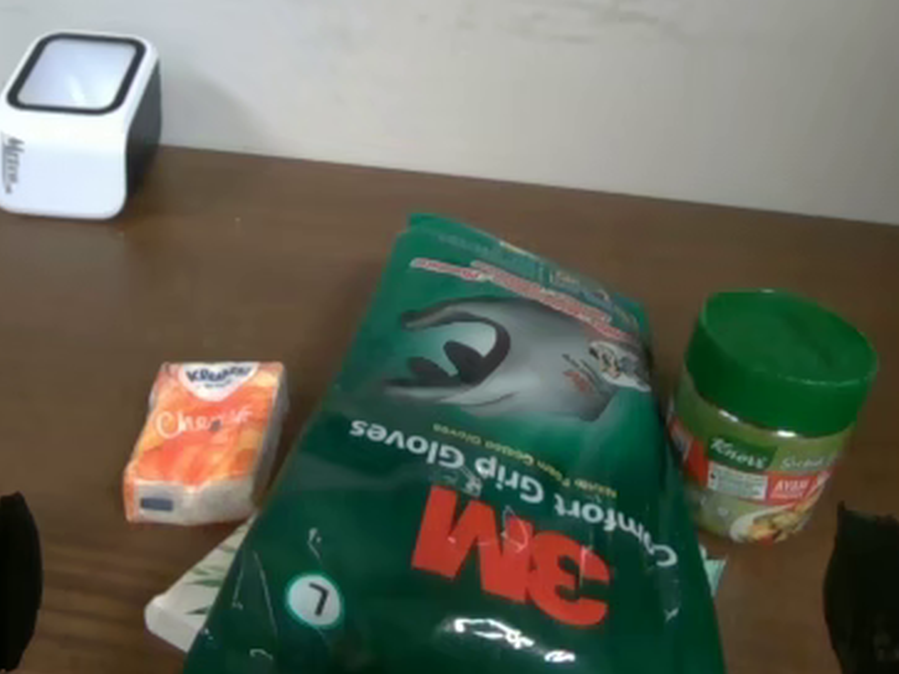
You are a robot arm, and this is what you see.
| end effector lateral offset to the orange packet at (219, 400) (cm; positive means right) | -8.3 |
| depth to the orange packet at (219, 400) (cm) | 33.5 |
| the green packet at (466, 571) separation from fingertips (cm) | 13.5 |
